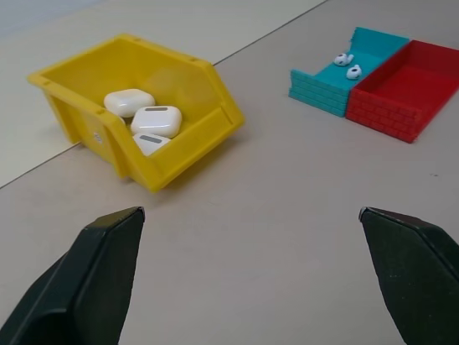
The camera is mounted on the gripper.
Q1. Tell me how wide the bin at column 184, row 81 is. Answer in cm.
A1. 15cm

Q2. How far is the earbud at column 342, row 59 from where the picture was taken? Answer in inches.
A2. 16in

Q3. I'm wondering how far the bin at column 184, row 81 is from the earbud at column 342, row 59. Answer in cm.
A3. 21cm

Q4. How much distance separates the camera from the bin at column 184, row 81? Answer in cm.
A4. 32cm

